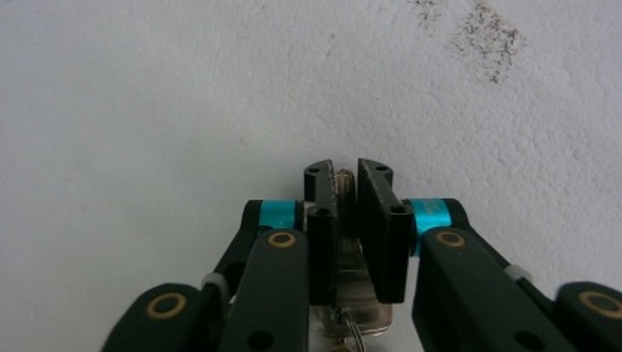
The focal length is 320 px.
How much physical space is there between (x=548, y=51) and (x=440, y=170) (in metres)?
0.06

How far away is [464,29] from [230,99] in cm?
8.7

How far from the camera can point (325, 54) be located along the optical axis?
115mm

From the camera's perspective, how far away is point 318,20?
0.12 metres

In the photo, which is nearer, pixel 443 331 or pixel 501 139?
pixel 443 331

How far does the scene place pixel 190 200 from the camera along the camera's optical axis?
4.45 inches

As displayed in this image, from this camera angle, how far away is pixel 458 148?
111 mm

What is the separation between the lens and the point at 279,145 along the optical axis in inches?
4.45

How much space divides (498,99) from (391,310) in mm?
80

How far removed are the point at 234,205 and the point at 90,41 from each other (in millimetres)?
81

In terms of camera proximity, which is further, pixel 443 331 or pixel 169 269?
pixel 169 269

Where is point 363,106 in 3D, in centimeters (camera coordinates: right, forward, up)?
(1.8, 11.3, 2.4)

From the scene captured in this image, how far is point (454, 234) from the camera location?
0.07m

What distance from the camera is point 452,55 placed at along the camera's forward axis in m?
0.11

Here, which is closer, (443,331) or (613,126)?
(443,331)

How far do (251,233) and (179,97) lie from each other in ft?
0.20

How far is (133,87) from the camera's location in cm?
11.6

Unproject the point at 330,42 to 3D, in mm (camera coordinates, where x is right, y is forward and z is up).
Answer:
(7, 115, 48)

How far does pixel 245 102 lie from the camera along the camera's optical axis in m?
0.11

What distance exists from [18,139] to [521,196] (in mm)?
178

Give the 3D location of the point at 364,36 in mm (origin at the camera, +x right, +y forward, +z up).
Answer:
(19, 115, 50)
